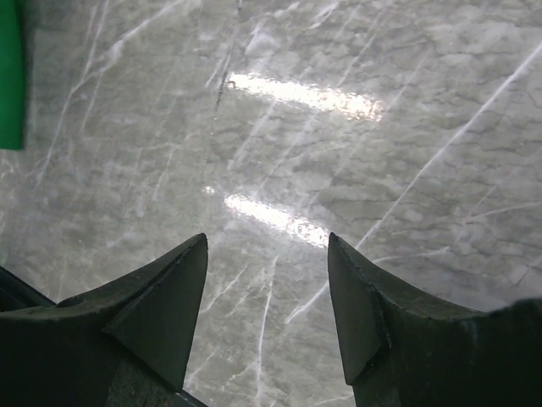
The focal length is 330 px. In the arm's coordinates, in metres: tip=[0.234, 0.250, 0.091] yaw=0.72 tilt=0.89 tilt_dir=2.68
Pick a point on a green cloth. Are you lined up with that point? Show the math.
Green cloth: at (8, 93)
Spot straight below the gripper: (322, 221)
Error right in the image ~ -0.313 m
Error up in the image ~ 0.111 m
Image right, in the arm's axes = (cos(yaw), sin(yaw)) = (cos(0.72), sin(0.72)) = (0.752, 0.659)
Image up, in the arm's axes = (-sin(yaw), cos(yaw)) = (-0.659, 0.752)
Move = error right * image right + error up * image up = -0.313 * (0.752, 0.659) + 0.111 * (-0.659, 0.752) = (-0.309, -0.123) m
New position = tip + move = (0.234, 0.250) + (-0.309, -0.123) = (-0.075, 0.127) m
Length of the move = sqrt((-0.309)**2 + (-0.123)**2) = 0.333 m
Lined up (within 0.02 m)? 0.333 >= 0.02, so no
